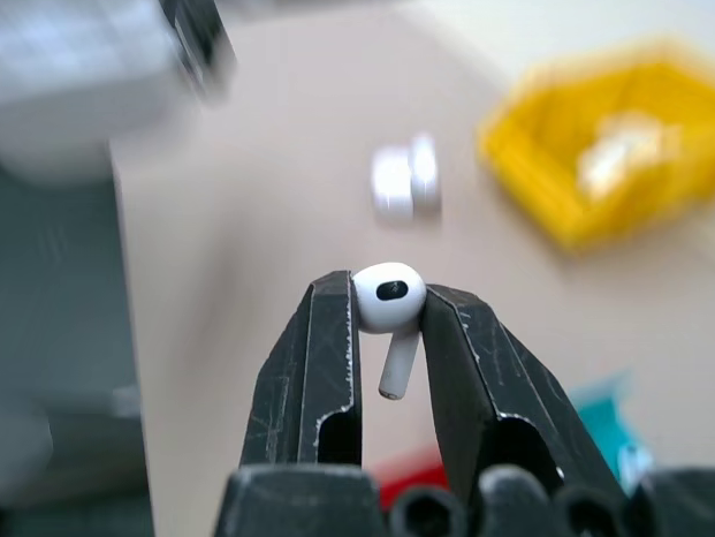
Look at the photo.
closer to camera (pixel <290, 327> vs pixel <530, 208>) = pixel <290, 327>
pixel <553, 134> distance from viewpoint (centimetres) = 36.6
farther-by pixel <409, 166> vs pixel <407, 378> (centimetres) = 23.2
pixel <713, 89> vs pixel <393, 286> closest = pixel <393, 286>
